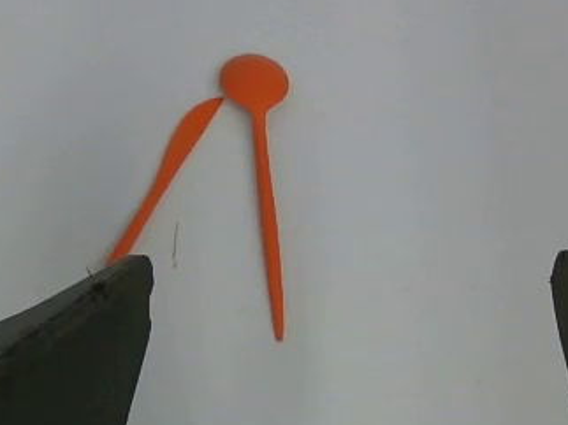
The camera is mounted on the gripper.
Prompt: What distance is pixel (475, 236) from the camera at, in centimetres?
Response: 40.8

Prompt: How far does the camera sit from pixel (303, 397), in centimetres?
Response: 36.1

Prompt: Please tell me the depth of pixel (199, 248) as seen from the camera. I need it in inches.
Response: 15.0

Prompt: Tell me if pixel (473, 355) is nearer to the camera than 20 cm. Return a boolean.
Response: False

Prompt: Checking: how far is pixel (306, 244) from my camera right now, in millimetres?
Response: 390

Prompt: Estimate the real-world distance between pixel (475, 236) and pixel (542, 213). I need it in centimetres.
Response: 5.1

